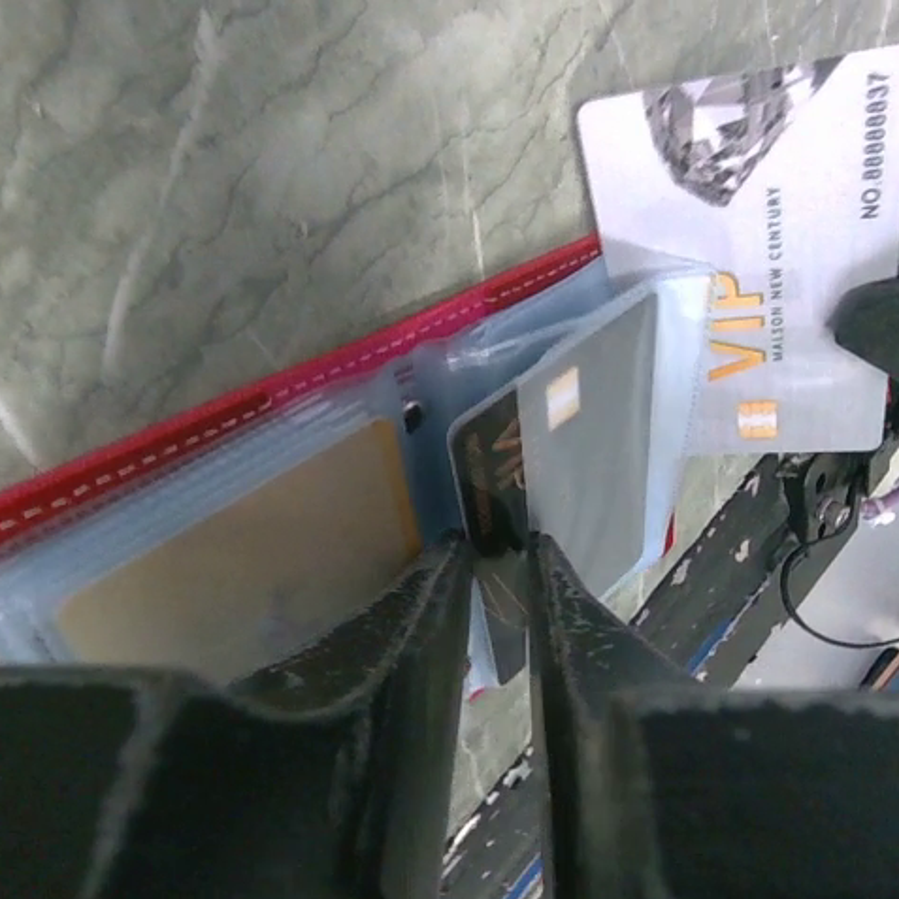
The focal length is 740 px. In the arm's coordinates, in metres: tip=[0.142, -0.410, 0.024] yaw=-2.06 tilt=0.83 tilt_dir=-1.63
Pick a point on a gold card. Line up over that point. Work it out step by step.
Gold card: at (228, 547)
Spot straight below the gripper: (524, 544)
Error right in the image ~ -0.054 m
Error up in the image ~ 0.028 m
Image right, in the arm's axes = (cos(yaw), sin(yaw)) = (cos(-2.06), sin(-2.06)) = (-0.470, -0.883)
Image up, in the arm's axes = (-sin(yaw), cos(yaw)) = (0.883, -0.470)
Move = error right * image right + error up * image up = -0.054 * (-0.470, -0.883) + 0.028 * (0.883, -0.470) = (0.050, 0.035) m
Goal = tip + move = (0.142, -0.410) + (0.050, 0.035) = (0.192, -0.375) m
Length of the move = sqrt(0.050**2 + 0.035**2) = 0.061 m
Lined up already (within 0.02 m)? 0.061 >= 0.02, so no
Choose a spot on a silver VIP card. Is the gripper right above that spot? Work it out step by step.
Silver VIP card: at (754, 210)
Spot straight below the gripper: (524, 544)
Error right in the image ~ 0.045 m
Error up in the image ~ 0.062 m
Image right, in the arm's axes = (cos(yaw), sin(yaw)) = (cos(-2.06), sin(-2.06)) = (-0.470, -0.883)
Image up, in the arm's axes = (-sin(yaw), cos(yaw)) = (0.883, -0.470)
Move = error right * image right + error up * image up = 0.045 * (-0.470, -0.883) + 0.062 * (0.883, -0.470) = (0.034, -0.069) m
Goal = tip + move = (0.142, -0.410) + (0.034, -0.069) = (0.176, -0.479) m
Length of the move = sqrt(0.034**2 + (-0.069)**2) = 0.077 m
Lined up (within 0.02 m)? 0.077 >= 0.02, so no
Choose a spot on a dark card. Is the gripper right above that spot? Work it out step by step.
Dark card: at (489, 462)
Spot straight below the gripper: (524, 544)
Error right in the image ~ -0.010 m
Error up in the image ~ 0.025 m
Image right, in the arm's axes = (cos(yaw), sin(yaw)) = (cos(-2.06), sin(-2.06)) = (-0.470, -0.883)
Image up, in the arm's axes = (-sin(yaw), cos(yaw)) = (0.883, -0.470)
Move = error right * image right + error up * image up = -0.010 * (-0.470, -0.883) + 0.025 * (0.883, -0.470) = (0.027, -0.003) m
Goal = tip + move = (0.142, -0.410) + (0.027, -0.003) = (0.169, -0.413) m
Length of the move = sqrt(0.027**2 + (-0.003)**2) = 0.027 m
Lined up (within 0.02 m)? 0.027 >= 0.02, so no
